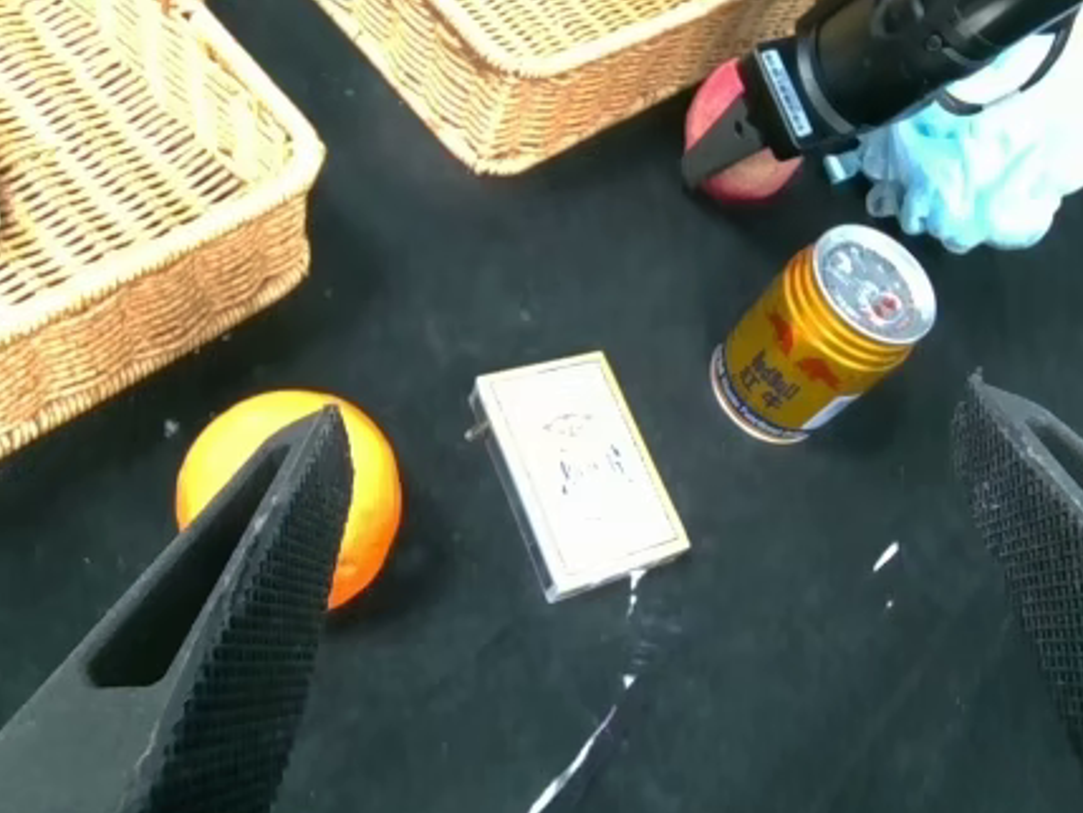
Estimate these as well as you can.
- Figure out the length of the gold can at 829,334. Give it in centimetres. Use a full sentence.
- At its longest, the gold can at 829,334 measures roughly 10.6 cm.
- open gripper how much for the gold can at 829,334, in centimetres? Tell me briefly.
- Width-wise, the gold can at 829,334 comes in at 6.1 cm.
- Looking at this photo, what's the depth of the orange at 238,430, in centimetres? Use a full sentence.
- The image puts the orange at 238,430 at a depth of 25.0 cm.
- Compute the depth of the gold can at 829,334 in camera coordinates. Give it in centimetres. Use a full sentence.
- The gold can at 829,334 has a depth from the camera of 33.7 cm.
